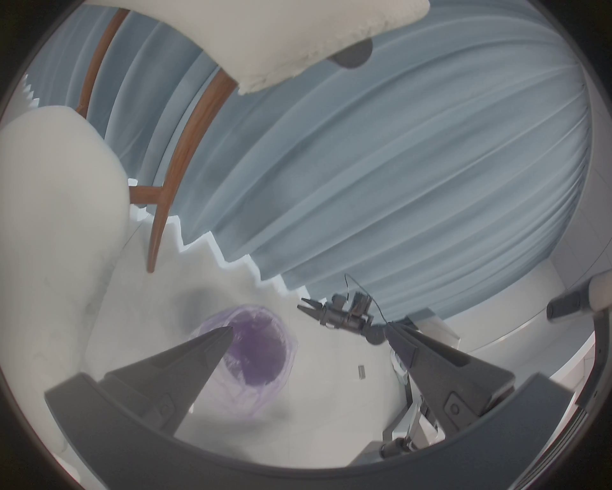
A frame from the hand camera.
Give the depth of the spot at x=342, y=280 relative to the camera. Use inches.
34.3 inches

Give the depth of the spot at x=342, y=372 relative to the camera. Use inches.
36.3 inches

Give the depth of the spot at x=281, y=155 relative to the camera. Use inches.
17.5 inches

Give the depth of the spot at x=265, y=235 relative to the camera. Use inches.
22.4 inches

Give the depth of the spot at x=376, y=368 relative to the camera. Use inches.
50.9 inches

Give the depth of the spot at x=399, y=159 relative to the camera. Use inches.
17.0 inches

